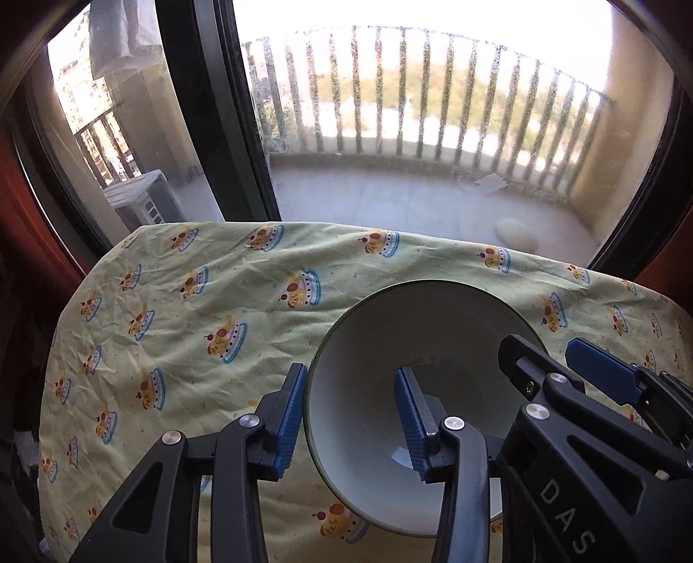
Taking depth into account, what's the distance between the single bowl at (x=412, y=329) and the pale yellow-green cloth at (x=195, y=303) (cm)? 19.7
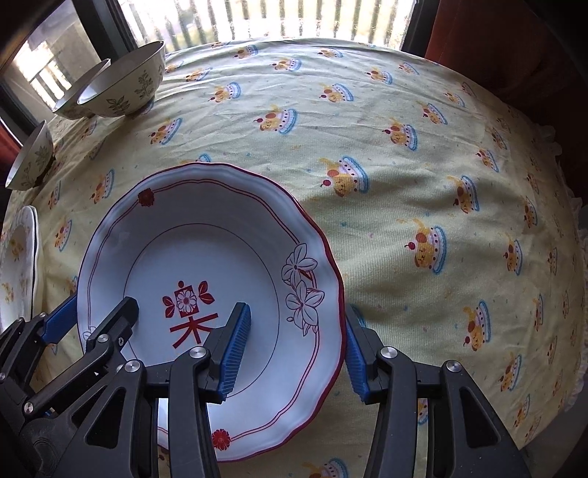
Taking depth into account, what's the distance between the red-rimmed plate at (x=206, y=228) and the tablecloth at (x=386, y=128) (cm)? 17.9
